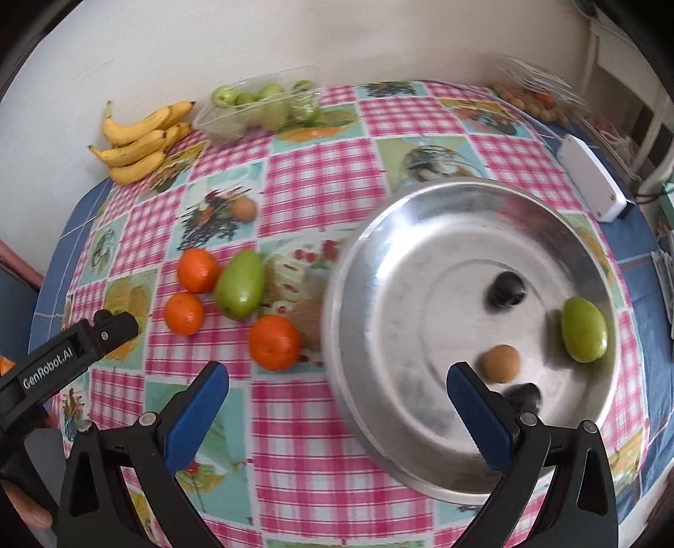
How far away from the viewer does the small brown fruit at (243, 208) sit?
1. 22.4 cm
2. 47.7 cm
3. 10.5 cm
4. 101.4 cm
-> 1
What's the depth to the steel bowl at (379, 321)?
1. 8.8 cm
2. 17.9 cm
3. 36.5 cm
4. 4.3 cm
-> 2
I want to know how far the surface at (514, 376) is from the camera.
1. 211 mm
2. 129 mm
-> 2
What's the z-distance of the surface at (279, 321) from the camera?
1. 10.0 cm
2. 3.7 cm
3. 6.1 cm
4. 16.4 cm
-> 4
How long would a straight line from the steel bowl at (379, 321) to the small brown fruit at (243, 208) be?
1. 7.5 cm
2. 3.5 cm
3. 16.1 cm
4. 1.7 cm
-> 3
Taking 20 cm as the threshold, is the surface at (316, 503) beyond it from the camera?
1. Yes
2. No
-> 2
